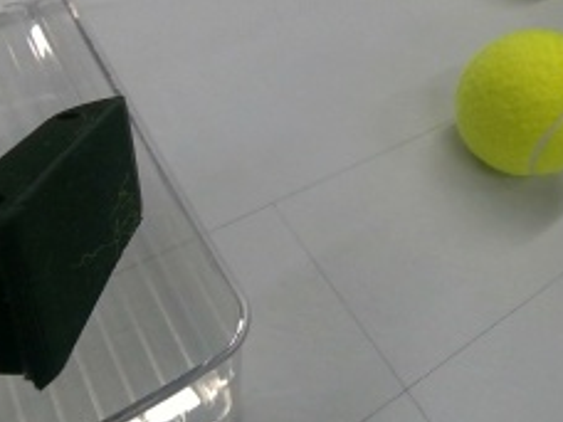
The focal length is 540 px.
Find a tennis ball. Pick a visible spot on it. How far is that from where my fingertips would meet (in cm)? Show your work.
Where the fingertips would meet: at (349, 149), depth ≈ 10.8 cm
Tennis ball: at (534, 80), depth ≈ 21.5 cm
Forward = object depth − fingertip depth = 21.5 − 10.8 = 10.7 cm
Right of the fingertips ≈ 7.9 cm
Down from the fingertips ≈ -3.3 cm
Distance = √(forward² + right² + down²) = √(10.7² + 7.9² + (-3.3)²) = 13.7 cm
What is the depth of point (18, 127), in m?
0.237
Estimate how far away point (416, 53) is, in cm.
30.8
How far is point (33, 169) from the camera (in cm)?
7.3
